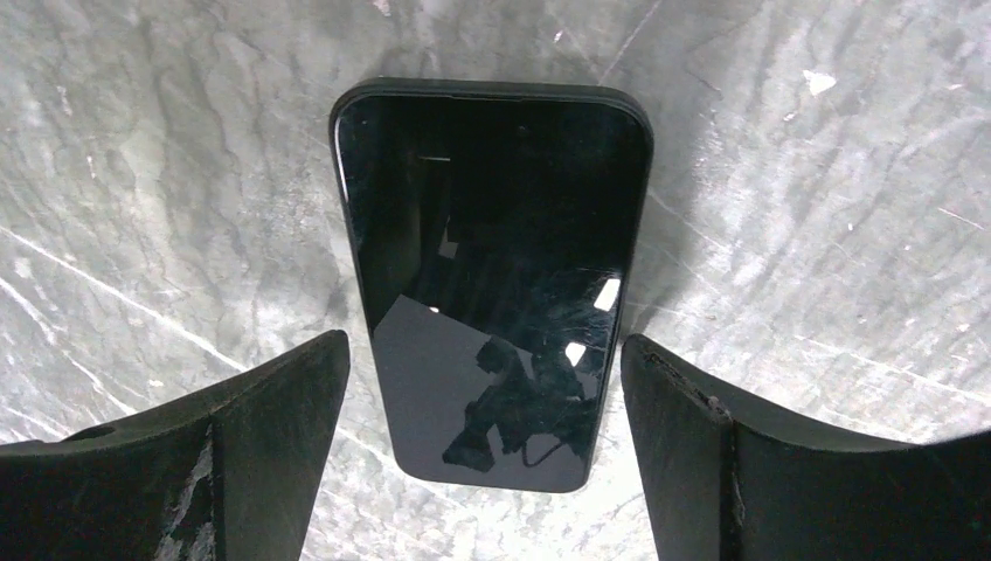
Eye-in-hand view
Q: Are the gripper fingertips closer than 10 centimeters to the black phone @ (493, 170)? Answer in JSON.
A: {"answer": true}
